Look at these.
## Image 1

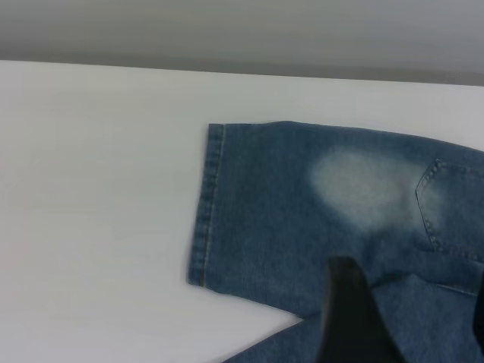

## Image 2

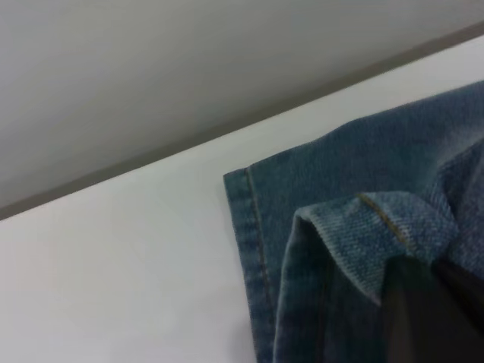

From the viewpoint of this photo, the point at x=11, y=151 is 37 cm away.
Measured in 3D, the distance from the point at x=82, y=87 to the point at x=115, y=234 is 11 cm.
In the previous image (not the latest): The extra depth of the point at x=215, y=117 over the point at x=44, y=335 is 13 cm.
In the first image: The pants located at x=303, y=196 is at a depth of 49 cm.
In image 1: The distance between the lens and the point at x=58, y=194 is 47 cm.
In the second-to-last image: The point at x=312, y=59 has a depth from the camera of 65 cm.
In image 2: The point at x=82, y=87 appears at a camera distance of 34 cm.
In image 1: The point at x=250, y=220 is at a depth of 47 cm.
